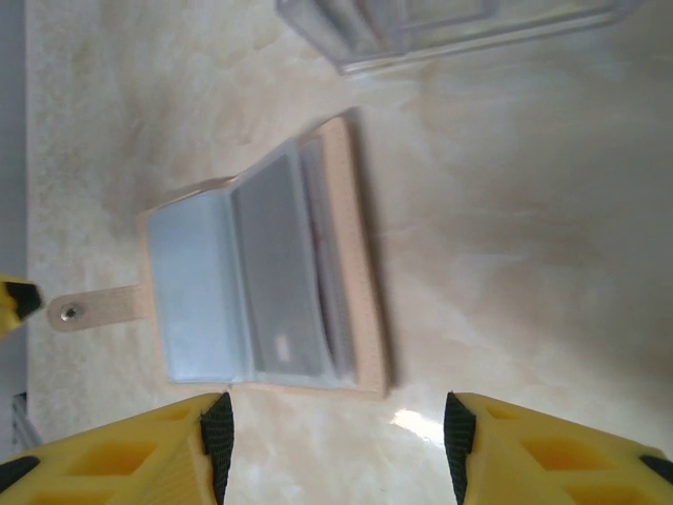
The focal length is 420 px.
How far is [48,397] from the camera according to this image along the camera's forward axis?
1.607 feet

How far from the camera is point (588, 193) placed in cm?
10.5

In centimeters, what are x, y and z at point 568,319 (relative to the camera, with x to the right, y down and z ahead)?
(6.2, 1.7, 10.9)

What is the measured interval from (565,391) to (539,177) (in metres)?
0.06

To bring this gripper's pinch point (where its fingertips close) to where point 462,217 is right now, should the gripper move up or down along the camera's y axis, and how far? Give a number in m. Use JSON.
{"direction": "up", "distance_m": 0.048}

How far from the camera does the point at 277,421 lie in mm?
195

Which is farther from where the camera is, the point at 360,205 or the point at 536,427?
the point at 360,205

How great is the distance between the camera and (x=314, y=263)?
161mm

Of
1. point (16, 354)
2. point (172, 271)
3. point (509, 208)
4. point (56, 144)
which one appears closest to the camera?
point (509, 208)

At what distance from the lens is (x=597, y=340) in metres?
0.10

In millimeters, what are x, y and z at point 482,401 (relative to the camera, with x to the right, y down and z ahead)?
(30, 29, 83)

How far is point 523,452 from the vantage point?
0.214ft

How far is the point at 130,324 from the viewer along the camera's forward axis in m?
0.31

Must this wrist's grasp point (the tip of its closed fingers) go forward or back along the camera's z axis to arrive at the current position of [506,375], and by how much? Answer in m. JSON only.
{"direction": "forward", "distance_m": 0.028}

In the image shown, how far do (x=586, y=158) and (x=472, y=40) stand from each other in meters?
0.05

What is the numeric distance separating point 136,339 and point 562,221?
0.970ft

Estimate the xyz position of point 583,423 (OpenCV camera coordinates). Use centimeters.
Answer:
(6.5, 4.4, 10.8)

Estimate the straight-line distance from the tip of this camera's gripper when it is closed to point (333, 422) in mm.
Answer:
83

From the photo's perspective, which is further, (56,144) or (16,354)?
(16,354)

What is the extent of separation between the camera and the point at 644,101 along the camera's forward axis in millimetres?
97

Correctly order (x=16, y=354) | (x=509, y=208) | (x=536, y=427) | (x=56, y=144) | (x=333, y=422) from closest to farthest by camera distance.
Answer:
(x=536, y=427) → (x=509, y=208) → (x=333, y=422) → (x=56, y=144) → (x=16, y=354)

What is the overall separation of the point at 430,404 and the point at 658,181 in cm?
9.1

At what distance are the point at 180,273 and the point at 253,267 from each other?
0.07 m

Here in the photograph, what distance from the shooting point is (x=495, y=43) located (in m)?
0.12

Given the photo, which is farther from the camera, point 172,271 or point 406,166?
point 172,271

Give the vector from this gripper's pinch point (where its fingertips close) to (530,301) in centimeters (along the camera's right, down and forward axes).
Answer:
(5.4, -2.3, 2.3)

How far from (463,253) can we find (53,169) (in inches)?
18.94
